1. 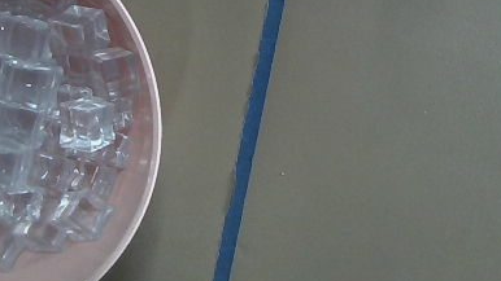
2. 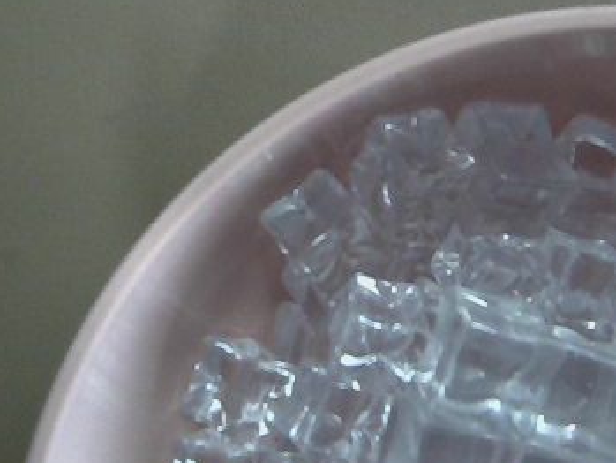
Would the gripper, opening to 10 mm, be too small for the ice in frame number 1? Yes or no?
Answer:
yes
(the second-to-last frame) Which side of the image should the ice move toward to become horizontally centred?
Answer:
right
